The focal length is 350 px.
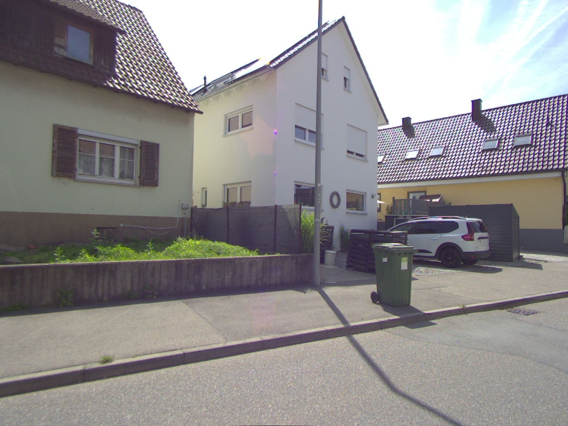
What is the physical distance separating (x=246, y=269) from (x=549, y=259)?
11.9 metres

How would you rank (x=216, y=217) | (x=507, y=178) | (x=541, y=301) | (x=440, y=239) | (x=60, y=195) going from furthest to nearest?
(x=507, y=178) → (x=440, y=239) → (x=216, y=217) → (x=60, y=195) → (x=541, y=301)

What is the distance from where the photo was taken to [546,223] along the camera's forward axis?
1774 centimetres

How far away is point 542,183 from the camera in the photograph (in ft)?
57.9

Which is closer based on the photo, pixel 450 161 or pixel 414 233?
pixel 414 233

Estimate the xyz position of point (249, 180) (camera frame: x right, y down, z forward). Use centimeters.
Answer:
(-137, -122, 1354)

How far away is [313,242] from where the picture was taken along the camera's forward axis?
320 inches

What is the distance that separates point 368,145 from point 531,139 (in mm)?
9060

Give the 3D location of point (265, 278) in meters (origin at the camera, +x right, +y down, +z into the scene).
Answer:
(-0.42, 1.38, 7.72)

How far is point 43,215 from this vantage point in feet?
28.7

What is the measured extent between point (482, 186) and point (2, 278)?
69.3 ft

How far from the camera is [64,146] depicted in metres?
9.14

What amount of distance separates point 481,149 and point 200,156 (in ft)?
51.6

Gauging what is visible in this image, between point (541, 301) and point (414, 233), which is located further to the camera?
point (414, 233)

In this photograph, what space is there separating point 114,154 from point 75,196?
1.67 meters

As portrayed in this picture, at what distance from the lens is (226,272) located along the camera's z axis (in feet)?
24.0

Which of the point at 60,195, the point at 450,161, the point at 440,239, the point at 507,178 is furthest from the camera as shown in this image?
the point at 450,161

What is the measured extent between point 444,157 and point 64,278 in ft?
68.7

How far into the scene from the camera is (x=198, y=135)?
16.0m

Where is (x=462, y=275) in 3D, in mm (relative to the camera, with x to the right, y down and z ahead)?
(4917, 1653, 9781)

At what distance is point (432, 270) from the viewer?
10.6 m

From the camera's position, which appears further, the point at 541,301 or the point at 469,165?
the point at 469,165

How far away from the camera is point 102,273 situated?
6156 mm
